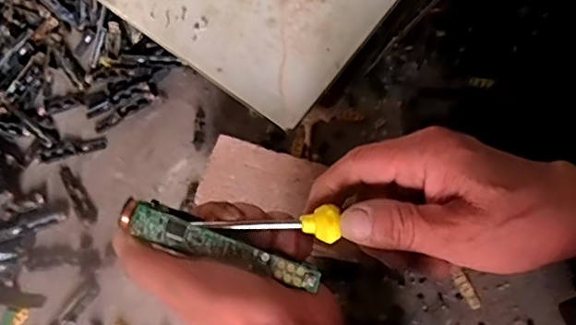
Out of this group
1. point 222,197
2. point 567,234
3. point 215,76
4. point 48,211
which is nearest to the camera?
point 567,234

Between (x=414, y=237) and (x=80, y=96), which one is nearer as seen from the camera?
(x=414, y=237)

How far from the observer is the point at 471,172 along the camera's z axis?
264 millimetres

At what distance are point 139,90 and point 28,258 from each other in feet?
0.930

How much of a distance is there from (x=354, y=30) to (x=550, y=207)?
186mm

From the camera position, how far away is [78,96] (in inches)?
33.83

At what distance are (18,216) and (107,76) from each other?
0.240 metres

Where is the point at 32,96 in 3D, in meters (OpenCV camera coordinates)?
(-0.384, -0.099, 0.858)

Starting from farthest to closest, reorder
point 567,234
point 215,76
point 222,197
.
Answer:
point 222,197 > point 215,76 > point 567,234

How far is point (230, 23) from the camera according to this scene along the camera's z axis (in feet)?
1.296

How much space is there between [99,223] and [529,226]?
658mm

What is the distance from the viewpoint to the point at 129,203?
0.297m

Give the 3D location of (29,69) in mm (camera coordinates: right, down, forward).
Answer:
(-394, -141, 866)

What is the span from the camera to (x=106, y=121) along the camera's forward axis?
2.784 feet

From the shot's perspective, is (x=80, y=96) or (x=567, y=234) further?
(x=80, y=96)

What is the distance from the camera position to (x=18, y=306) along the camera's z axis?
0.779 metres

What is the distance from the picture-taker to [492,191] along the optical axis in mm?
261

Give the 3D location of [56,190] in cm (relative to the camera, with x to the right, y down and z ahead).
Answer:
(-33.3, 4.0, 81.9)

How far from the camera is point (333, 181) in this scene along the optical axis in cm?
29.8

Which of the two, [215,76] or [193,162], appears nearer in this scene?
[215,76]

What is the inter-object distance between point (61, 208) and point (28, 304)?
0.450 ft

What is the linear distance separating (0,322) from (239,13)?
609 mm

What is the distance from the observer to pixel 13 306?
77.8 cm
